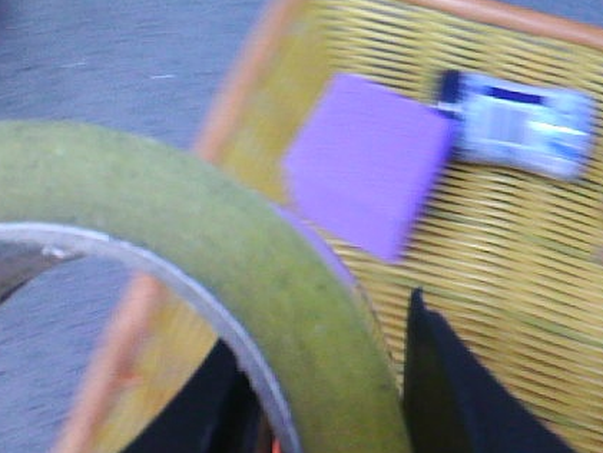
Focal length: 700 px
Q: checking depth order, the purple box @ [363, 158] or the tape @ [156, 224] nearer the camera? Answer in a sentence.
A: The tape is nearer the lens.
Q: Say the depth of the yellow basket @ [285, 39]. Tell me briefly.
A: About 35.4 cm.
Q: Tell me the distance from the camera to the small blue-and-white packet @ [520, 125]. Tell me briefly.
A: Around 35.7 cm.
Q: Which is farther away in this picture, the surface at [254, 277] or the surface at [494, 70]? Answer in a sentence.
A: The surface at [494, 70] is the farther one.
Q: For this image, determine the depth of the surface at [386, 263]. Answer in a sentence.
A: The surface at [386, 263] sits about 37.2 cm away.
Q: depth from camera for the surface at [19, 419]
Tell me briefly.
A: 35.0 cm or so.
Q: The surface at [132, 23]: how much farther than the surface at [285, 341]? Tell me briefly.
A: By about 34.2 cm.
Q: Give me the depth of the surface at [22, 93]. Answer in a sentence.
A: The camera is 41.9 cm from the surface at [22, 93].
